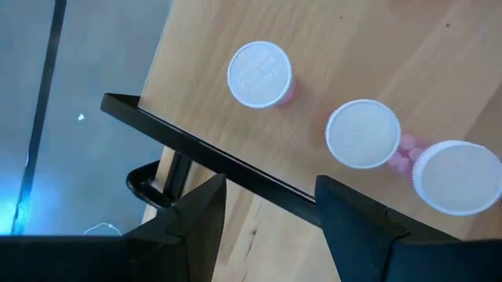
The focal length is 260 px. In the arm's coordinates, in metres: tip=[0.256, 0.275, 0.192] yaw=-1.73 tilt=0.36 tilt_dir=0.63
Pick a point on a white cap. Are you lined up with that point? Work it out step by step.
White cap: at (259, 74)
Where the gripper would land: (291, 164)
Offset right in the picture ≈ -0.005 m
Offset up in the picture ≈ 0.047 m
Picture right, in the arm's axes = (cos(yaw), sin(yaw)) = (cos(-1.73), sin(-1.73)) = (-0.159, -0.987)
Picture up, in the arm's axes = (-sin(yaw), cos(yaw)) = (0.987, -0.159)
Move = offset right · picture right + offset up · picture up = -0.005 · (-0.159, -0.987) + 0.047 · (0.987, -0.159) = (0.047, -0.003) m
Goal = tip + move = (0.256, 0.275) + (0.047, -0.003) = (0.303, 0.272) m
Length of the move = √(0.047² + (-0.003)²) = 0.047 m
Lined up (within 0.02 m)? 0.047 ≥ 0.02, so no
